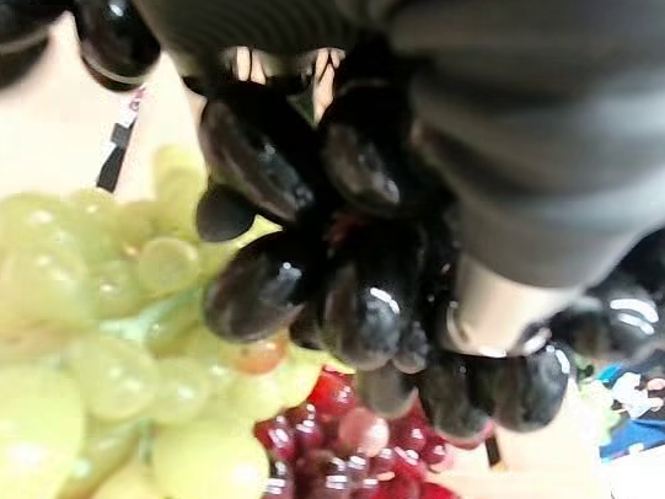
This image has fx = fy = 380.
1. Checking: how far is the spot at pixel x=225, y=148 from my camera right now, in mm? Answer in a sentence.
The spot at pixel x=225, y=148 sits about 83 millimeters away.
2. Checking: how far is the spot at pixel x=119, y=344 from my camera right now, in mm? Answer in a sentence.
The spot at pixel x=119, y=344 sits about 109 millimeters away.
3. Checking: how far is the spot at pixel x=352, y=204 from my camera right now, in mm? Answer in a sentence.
The spot at pixel x=352, y=204 sits about 83 millimeters away.
